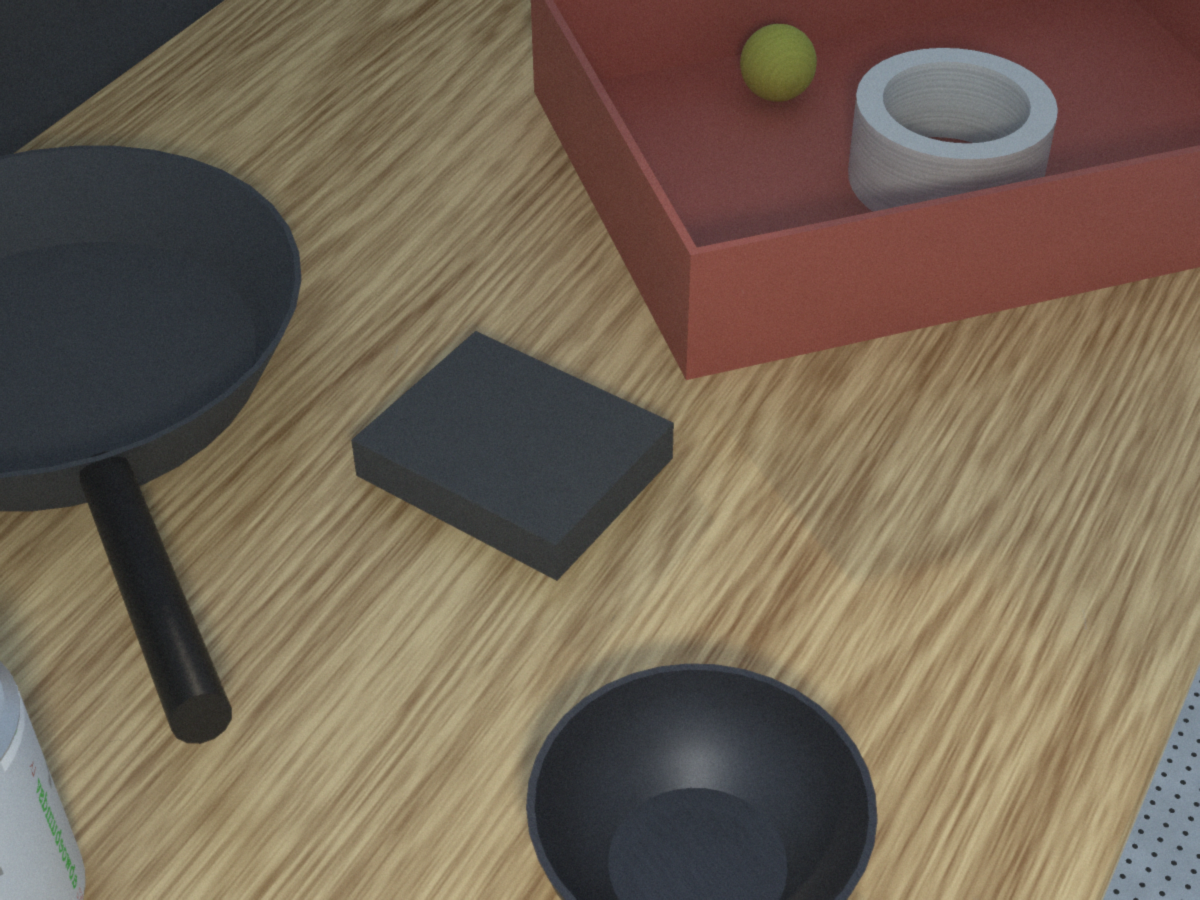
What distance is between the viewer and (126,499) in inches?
28.22

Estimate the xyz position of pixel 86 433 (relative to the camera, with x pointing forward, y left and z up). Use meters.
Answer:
(0.812, 0.235, 0.008)

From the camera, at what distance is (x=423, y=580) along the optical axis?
75.2cm

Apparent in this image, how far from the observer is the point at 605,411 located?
0.791 meters

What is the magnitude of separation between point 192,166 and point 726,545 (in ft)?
1.128

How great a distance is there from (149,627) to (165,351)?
0.236 metres

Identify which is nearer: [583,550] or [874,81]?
[583,550]

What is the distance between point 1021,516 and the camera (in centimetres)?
77.7

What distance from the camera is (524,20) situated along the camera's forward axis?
1.075 m

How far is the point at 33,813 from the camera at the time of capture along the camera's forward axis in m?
0.586

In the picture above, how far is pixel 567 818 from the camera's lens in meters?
0.643

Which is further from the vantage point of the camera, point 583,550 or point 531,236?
point 531,236

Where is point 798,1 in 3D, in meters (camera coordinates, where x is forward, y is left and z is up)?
(1.028, -0.115, 0.260)

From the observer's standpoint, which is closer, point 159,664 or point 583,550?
point 159,664

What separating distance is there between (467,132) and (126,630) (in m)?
0.380

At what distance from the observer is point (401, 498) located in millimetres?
785

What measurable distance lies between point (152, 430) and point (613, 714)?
281mm
